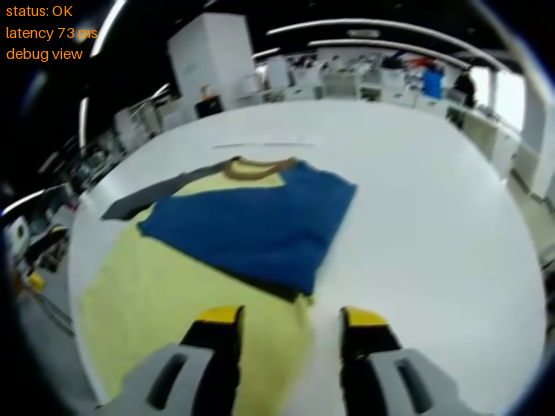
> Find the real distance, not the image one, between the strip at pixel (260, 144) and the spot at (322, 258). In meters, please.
Roughly 0.319 m.
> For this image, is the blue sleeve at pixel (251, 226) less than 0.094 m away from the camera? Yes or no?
No.
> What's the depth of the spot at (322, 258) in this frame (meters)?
Roughly 0.150 m.
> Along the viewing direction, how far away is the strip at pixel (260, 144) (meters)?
Roughly 0.379 m.
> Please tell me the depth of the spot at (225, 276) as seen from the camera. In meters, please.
Roughly 0.159 m.
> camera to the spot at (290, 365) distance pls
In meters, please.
Roughly 0.099 m.
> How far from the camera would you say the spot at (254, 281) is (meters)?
Roughly 0.152 m.
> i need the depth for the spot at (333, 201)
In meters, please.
Roughly 0.197 m.
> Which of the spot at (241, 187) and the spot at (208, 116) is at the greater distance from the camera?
The spot at (208, 116).
